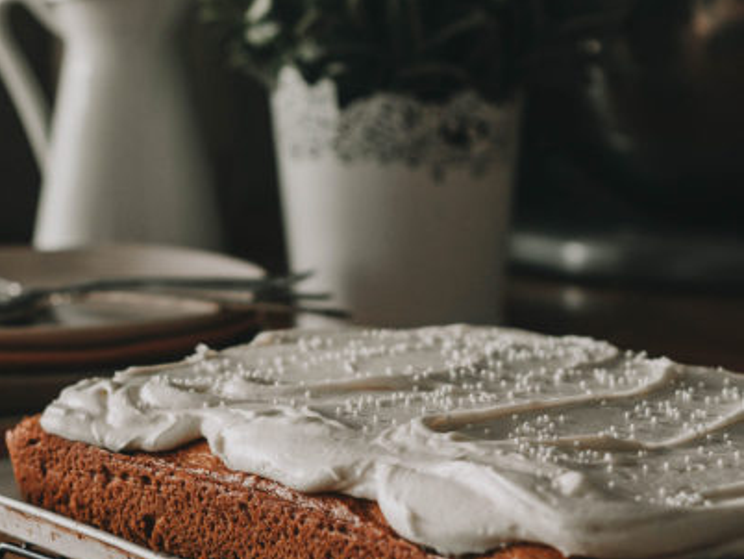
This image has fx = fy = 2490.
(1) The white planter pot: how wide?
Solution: About 0.13 meters.
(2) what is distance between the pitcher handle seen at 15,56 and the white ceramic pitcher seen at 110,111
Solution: About 0.10 meters.
